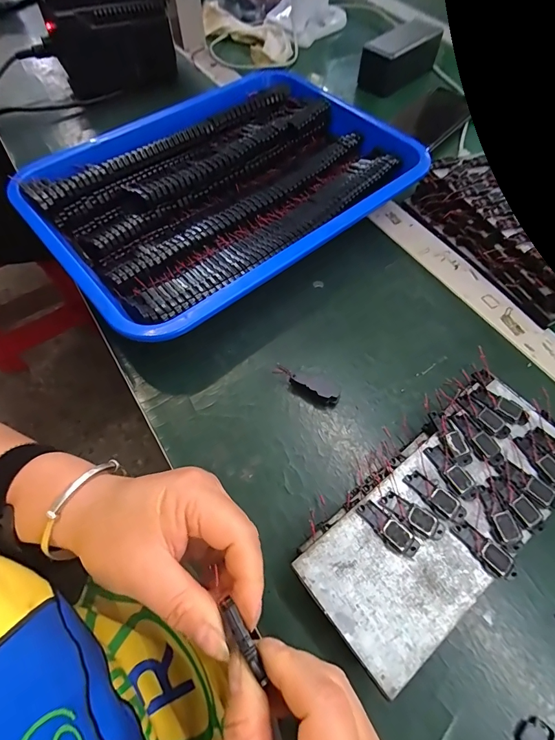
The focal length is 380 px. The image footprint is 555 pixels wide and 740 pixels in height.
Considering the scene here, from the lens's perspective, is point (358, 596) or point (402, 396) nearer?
point (358, 596)

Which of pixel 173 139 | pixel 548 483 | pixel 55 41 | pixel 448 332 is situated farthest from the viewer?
pixel 55 41

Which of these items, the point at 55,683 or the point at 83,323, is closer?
the point at 55,683

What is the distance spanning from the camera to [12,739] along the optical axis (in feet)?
0.512

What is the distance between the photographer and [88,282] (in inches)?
11.90

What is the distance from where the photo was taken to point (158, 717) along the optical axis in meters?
0.226

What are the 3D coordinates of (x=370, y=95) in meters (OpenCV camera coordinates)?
(0.133, -0.394, 0.544)

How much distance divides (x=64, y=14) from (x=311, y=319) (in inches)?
18.74

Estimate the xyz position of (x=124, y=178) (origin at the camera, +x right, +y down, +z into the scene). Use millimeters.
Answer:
(-153, -191, 379)

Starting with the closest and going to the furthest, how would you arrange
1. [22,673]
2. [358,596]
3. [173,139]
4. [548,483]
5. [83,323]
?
[22,673], [358,596], [548,483], [173,139], [83,323]

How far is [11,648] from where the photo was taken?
6.71 inches

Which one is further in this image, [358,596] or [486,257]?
[486,257]

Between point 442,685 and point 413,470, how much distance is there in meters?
0.119

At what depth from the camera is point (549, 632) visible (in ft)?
0.751

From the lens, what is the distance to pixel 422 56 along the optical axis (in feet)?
1.796

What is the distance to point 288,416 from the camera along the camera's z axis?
11.47 inches

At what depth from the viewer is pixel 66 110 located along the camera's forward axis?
0.514 metres

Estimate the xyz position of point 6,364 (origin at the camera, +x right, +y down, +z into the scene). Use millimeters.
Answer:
(-895, -18, 1254)

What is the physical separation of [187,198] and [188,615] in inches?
13.81

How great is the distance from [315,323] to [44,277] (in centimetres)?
142.1

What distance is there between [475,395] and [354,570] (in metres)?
0.149

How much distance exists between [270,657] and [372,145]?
46.3 centimetres

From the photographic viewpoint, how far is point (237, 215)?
362 mm
